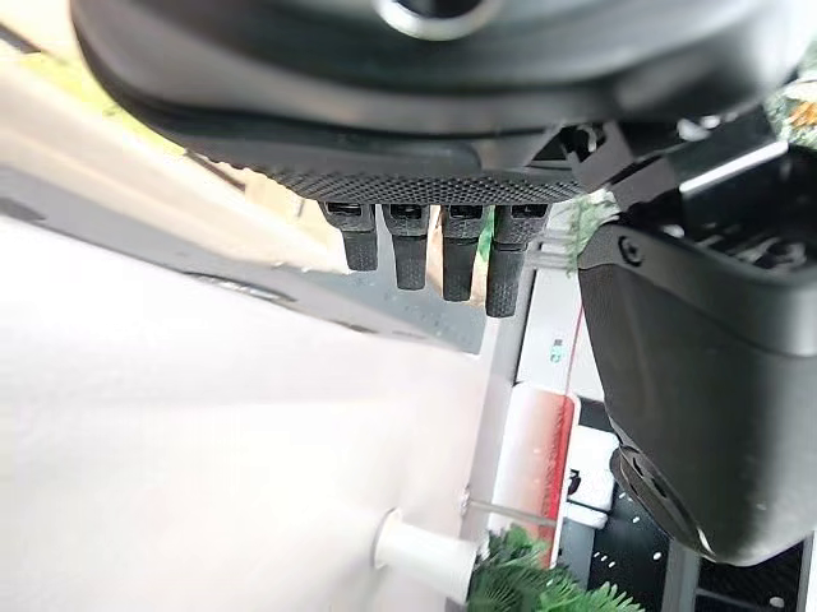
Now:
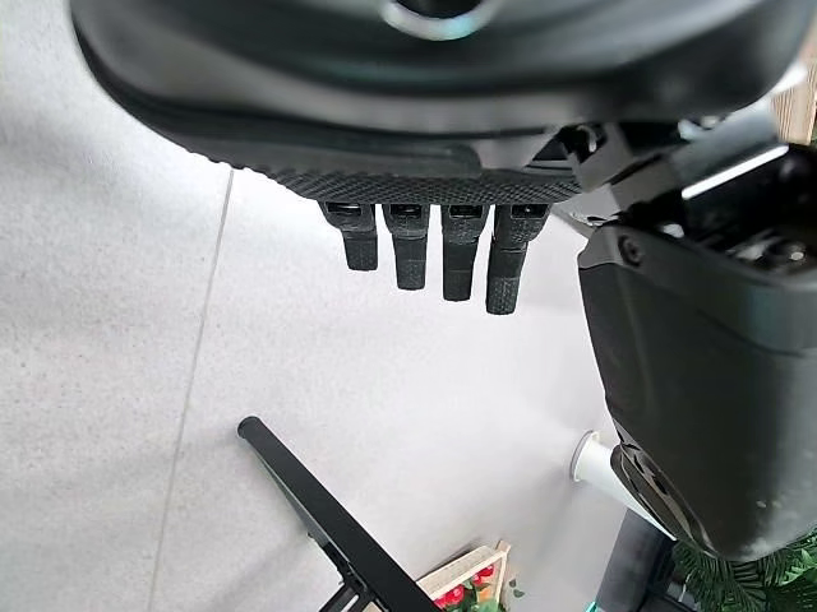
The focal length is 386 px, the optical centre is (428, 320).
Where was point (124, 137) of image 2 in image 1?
out of view
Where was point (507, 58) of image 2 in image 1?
on the gripper
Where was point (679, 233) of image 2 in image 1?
on the gripper
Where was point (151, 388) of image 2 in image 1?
out of view
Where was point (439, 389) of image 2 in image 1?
[185, 498]
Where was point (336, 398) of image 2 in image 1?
[21, 538]
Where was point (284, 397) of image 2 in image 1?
out of view
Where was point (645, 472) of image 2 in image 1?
on the gripper
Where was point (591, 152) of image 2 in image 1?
on the gripper
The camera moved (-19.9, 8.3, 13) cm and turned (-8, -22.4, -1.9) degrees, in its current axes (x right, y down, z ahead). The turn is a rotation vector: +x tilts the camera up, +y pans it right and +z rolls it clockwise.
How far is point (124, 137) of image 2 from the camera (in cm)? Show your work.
Same point in image 1: out of view, so can't triangulate
Estimated depth ≈ 40.4 cm
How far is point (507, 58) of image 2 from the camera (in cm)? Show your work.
Same point in image 1: it moves with the camera, so can't triangulate
Estimated depth ≈ 4.4 cm
